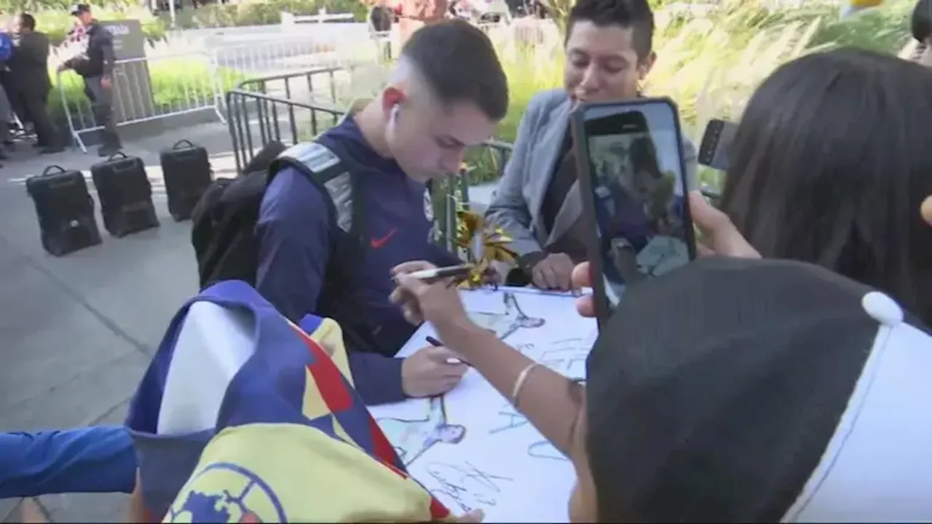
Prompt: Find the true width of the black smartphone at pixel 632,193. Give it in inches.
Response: 2.7 inches

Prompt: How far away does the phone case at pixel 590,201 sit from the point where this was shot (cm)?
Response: 79.1 centimeters

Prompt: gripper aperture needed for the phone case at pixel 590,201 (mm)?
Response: 69 millimeters

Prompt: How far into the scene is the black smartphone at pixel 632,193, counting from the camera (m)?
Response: 0.825 meters

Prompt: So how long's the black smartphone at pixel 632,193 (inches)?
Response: 5.7 inches

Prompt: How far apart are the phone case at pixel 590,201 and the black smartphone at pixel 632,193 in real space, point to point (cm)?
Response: 4.7 centimeters

